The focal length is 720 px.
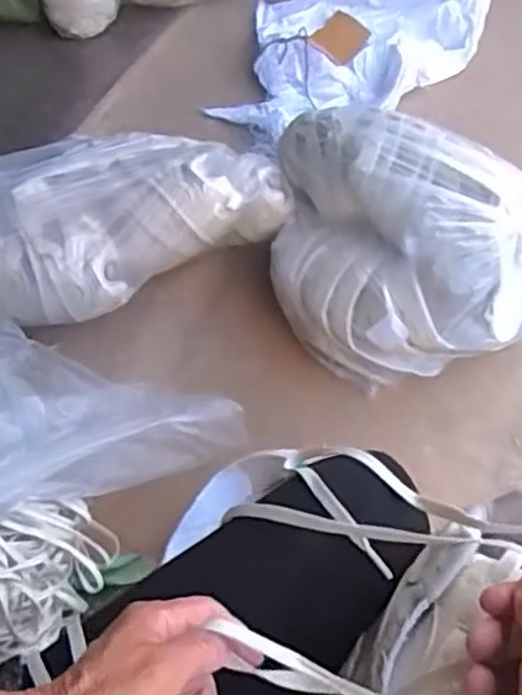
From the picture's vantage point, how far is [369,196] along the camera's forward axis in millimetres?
898

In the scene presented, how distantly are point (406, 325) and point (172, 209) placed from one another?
0.33m

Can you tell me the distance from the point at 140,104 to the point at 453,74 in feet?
2.14

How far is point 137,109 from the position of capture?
4.746 ft

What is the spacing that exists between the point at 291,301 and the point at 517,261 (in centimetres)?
28.9

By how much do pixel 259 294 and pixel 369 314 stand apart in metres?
0.21

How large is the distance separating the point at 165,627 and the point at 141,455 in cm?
50.3

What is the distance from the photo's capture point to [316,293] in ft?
3.07

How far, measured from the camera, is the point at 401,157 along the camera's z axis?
917 millimetres

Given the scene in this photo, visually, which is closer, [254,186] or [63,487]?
[63,487]

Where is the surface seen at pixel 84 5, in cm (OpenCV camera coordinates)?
(-42.0, -81.4, 164.9)

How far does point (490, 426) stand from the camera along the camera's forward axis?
38.90 inches

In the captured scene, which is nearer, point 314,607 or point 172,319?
point 314,607

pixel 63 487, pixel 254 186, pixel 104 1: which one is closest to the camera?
pixel 63 487

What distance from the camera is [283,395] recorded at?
1.02 m

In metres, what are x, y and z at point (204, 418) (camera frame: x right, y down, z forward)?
(-0.066, 0.082, 0.850)

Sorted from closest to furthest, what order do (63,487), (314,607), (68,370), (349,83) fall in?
(314,607), (63,487), (68,370), (349,83)

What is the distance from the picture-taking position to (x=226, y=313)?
1.05m

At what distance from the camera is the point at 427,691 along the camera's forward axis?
0.35 meters

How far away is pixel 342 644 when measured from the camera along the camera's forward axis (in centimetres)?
42.4

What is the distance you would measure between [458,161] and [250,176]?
0.28 meters

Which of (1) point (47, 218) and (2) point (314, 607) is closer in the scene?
(2) point (314, 607)

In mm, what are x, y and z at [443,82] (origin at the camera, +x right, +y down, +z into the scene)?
(375, -545, 1451)
